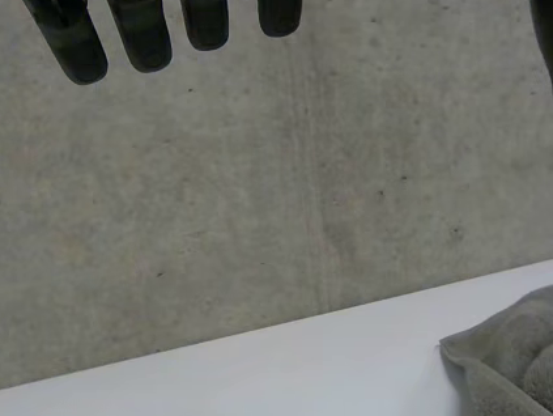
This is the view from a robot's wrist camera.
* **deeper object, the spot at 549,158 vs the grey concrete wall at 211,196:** spot at 549,158
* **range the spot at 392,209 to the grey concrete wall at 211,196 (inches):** 10.0
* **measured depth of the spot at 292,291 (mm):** 696
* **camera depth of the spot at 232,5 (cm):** 62.5
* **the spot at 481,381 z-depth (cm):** 38.8
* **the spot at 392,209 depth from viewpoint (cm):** 71.6
